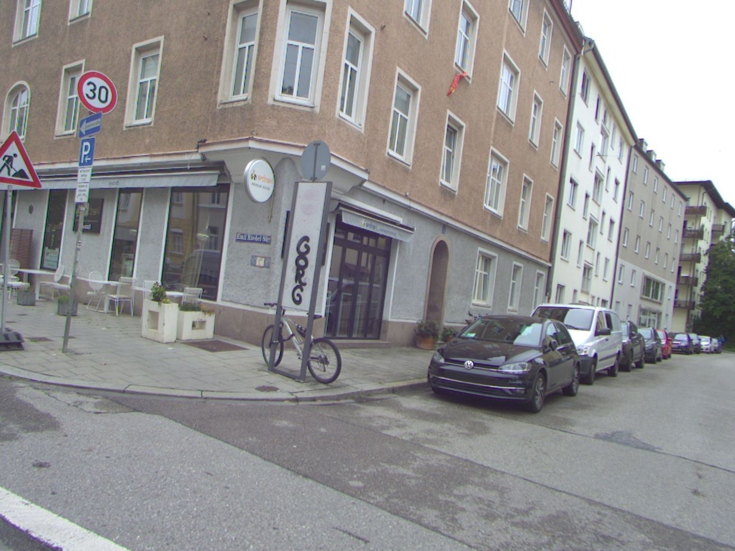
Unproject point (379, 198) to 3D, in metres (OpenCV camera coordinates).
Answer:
(0.26, -1.82, 13.02)

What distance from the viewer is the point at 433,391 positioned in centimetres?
903

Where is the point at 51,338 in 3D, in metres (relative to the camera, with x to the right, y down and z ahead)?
(-5.23, 1.01, 8.26)

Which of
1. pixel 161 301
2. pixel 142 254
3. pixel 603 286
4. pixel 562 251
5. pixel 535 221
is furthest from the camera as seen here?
pixel 603 286

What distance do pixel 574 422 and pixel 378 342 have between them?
6.27m

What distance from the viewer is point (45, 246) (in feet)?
50.2

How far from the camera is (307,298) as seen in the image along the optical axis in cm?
789

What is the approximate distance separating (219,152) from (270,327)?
4.15 meters

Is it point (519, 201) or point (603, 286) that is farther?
point (603, 286)

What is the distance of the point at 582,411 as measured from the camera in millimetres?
8722

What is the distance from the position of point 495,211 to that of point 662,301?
40.4 metres

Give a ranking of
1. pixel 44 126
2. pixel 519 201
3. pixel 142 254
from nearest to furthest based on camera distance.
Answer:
pixel 142 254, pixel 44 126, pixel 519 201

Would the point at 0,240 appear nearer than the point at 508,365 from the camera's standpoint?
No

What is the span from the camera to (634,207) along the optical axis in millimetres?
42482

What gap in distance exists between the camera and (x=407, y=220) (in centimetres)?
1424

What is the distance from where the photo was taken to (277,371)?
805 centimetres

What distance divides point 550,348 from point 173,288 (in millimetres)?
8261

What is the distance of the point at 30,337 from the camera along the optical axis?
8.18 metres

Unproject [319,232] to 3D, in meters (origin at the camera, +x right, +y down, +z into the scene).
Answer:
(-0.74, -0.62, 7.88)

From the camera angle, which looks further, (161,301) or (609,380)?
(609,380)

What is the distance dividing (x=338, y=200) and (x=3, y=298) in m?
9.16

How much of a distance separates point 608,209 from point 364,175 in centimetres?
2982

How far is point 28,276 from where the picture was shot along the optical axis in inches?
545
